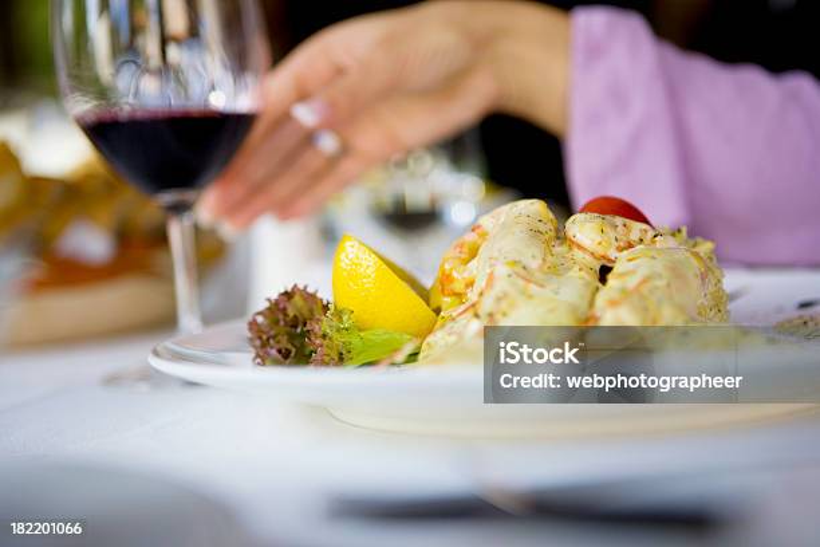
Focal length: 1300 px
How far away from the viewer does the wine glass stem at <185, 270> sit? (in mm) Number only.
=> 637
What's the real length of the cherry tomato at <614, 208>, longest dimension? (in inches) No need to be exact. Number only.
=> 1
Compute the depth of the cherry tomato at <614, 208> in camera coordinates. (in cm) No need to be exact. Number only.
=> 46
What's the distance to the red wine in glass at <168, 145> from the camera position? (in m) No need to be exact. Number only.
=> 0.63
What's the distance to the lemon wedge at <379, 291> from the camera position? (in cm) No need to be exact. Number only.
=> 46
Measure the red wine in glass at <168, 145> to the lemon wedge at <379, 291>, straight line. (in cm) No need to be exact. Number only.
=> 21
